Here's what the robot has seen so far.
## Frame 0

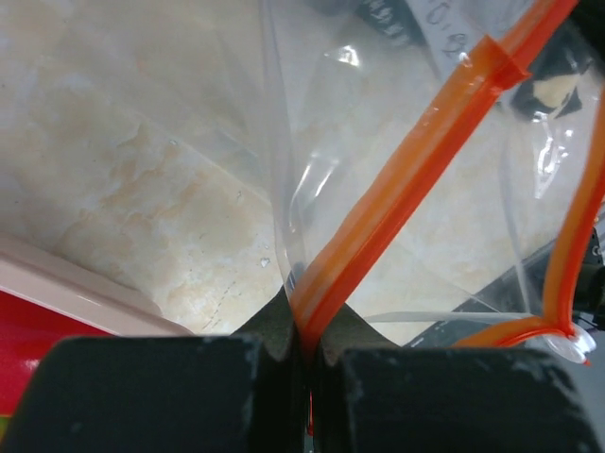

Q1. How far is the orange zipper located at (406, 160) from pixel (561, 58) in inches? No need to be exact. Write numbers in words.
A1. Sixteen inches.

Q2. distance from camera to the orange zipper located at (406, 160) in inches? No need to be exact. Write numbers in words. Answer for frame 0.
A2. Three inches.

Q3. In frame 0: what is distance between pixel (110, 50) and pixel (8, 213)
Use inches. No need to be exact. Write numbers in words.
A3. Six inches.

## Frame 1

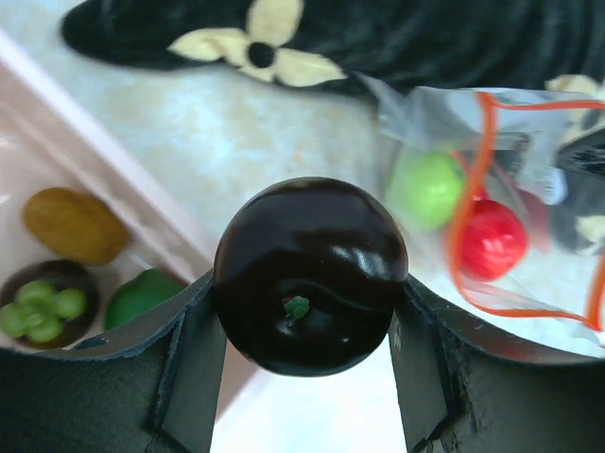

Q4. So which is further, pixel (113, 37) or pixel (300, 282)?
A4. Pixel (113, 37).

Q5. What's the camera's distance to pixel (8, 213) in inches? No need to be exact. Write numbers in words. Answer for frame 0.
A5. Ten inches.

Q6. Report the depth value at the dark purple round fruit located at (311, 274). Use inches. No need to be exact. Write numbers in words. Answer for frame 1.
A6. Four inches.

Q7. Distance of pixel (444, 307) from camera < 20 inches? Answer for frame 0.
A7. Yep.

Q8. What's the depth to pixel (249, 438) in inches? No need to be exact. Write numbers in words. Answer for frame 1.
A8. Thirteen inches.

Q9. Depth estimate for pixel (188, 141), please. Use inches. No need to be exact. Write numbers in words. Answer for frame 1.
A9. Fourteen inches.

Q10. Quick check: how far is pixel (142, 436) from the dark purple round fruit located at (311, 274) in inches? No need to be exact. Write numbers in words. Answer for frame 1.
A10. Two inches.

